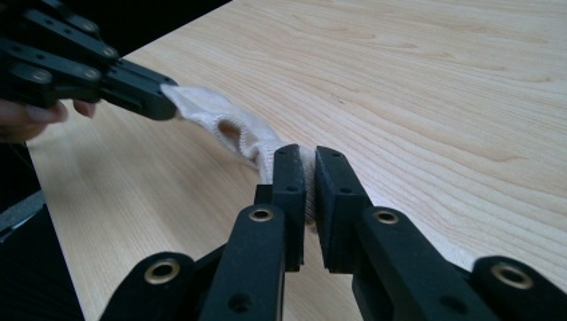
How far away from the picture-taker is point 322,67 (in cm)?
30.8

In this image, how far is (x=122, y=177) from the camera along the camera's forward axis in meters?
0.253

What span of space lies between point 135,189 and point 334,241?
0.696 feet

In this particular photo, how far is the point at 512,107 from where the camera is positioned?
0.727ft

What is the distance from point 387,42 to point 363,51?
3.0 centimetres

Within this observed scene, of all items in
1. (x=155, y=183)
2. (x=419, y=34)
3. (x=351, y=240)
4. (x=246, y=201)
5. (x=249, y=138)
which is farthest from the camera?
(x=419, y=34)

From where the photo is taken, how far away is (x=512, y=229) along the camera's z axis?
0.528 feet

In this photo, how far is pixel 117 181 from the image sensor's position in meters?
0.251

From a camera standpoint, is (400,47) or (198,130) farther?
(400,47)

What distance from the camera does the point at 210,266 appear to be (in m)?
0.064

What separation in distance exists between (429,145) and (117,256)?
0.236 m

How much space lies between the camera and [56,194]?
256 millimetres

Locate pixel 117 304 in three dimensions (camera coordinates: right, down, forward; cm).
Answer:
(-2.8, 2.4, 4.9)

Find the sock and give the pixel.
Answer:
[221, 114]

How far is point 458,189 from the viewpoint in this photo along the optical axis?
0.184m

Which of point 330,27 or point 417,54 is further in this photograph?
point 330,27

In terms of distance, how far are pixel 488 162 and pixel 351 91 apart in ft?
0.415

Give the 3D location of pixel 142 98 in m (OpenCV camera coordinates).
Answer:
(-0.085, -0.037, 0.175)
